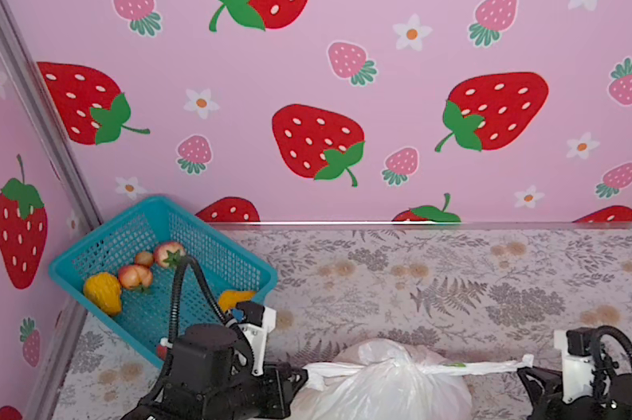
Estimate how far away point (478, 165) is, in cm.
116.2
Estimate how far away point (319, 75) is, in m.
1.02
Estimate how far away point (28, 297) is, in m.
1.03
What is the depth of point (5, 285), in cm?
96.9
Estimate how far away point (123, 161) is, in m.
1.14
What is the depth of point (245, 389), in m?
0.69
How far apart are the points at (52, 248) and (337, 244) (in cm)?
54.5
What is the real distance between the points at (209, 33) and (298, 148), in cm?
26.3
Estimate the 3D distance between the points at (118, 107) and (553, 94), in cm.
78.8
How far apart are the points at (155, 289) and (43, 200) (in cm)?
25.5
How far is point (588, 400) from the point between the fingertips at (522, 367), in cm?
12.0
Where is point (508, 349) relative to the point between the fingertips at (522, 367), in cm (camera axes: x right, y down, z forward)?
4.2, -0.1, 22.1
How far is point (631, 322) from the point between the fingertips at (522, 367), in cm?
38.1
